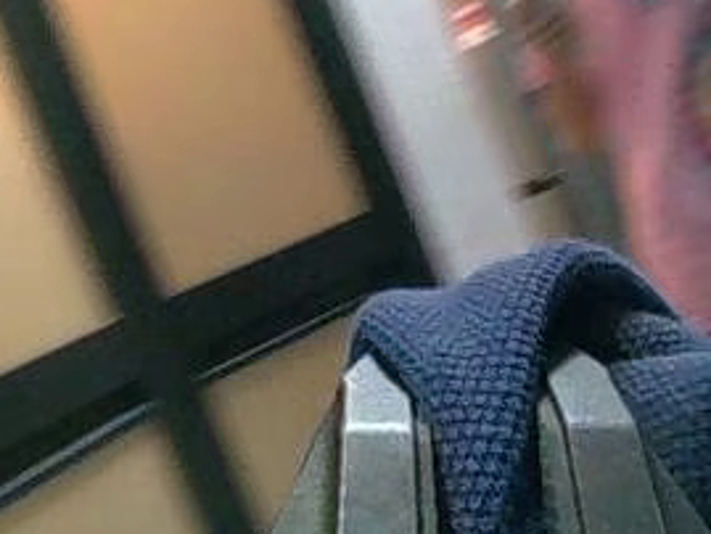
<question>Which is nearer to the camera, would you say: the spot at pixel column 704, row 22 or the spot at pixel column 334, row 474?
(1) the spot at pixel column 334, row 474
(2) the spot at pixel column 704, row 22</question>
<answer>1</answer>
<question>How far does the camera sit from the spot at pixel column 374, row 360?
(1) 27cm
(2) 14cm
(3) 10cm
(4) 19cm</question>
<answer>3</answer>
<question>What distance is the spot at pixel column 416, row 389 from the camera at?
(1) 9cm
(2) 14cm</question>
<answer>1</answer>
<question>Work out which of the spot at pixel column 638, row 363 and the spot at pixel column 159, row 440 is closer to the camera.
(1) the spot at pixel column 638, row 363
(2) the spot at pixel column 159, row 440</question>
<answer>1</answer>
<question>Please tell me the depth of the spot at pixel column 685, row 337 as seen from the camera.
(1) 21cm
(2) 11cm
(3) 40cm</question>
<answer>2</answer>
